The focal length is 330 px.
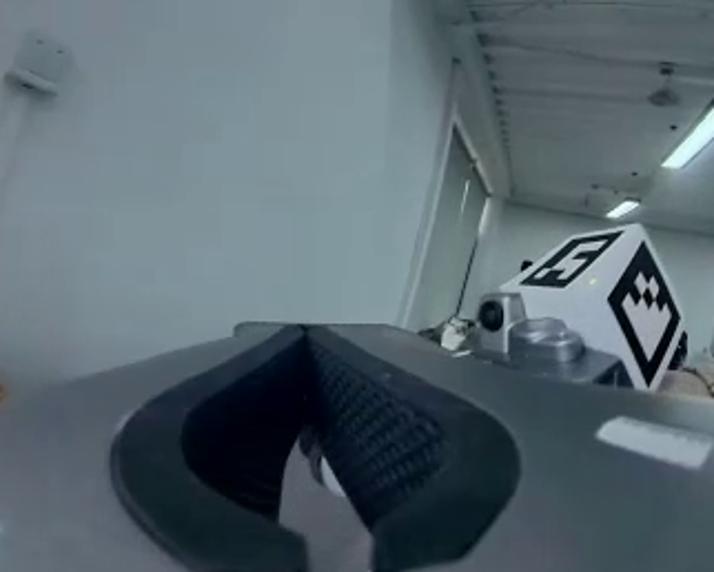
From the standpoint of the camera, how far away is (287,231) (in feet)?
3.08

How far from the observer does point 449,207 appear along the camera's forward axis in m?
3.12

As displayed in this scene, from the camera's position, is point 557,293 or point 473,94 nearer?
point 557,293

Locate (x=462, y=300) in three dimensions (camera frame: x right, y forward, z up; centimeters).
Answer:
(157.1, 517.8, -25.2)

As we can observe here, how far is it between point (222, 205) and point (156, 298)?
0.25 metres

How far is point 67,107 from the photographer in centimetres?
34.7

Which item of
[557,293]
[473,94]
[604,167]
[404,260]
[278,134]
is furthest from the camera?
[604,167]

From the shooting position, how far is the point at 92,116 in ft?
1.27

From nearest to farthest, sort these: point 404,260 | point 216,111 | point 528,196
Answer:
1. point 216,111
2. point 404,260
3. point 528,196

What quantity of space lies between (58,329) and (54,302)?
0.178ft

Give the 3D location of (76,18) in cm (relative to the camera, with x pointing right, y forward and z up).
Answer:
(-43.1, 28.7, 37.9)

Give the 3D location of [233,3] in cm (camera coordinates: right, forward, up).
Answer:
(-25.2, 50.2, 58.7)

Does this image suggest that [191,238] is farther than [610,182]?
No

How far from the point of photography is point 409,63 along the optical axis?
1298mm

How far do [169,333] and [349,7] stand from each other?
42.89 inches

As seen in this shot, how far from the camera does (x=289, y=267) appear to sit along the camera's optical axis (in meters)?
1.01

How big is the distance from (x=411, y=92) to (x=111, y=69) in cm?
135.3

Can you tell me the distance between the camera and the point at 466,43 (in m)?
1.68

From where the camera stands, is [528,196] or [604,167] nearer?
[604,167]

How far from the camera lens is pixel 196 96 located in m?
0.53

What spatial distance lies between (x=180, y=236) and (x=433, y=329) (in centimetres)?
317.9

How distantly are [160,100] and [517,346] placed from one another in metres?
0.64

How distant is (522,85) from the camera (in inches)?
87.68
